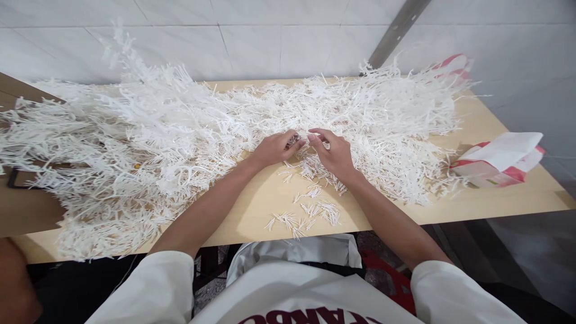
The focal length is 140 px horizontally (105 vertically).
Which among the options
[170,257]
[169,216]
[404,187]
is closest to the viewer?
[170,257]

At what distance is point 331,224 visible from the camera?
0.300 m

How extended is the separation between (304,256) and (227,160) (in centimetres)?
34.6

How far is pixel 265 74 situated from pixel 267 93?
4.51 inches

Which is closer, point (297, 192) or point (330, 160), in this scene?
point (330, 160)

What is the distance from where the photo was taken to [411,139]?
0.380 metres

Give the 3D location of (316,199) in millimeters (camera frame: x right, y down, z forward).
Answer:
(77, 110, 320)

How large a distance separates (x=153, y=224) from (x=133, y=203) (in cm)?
8.4

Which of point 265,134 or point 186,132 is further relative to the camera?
point 265,134

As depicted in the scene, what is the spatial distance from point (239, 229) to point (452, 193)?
0.487m

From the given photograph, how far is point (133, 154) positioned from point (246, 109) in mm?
279

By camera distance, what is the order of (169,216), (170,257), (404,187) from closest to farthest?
(170,257)
(169,216)
(404,187)

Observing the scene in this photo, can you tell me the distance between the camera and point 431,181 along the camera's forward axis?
351 mm

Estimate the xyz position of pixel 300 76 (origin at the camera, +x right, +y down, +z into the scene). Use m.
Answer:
(0.062, -0.381, 0.480)

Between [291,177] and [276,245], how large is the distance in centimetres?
23.7

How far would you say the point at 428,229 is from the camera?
1051mm

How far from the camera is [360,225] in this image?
30.5cm

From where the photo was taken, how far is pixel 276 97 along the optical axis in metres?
0.423

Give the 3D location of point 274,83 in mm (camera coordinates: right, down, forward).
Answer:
(-24, -336, 460)

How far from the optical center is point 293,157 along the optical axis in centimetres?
35.5

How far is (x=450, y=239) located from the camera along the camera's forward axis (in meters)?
1.044

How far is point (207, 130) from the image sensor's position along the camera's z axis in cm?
26.0

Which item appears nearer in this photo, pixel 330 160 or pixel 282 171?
pixel 330 160
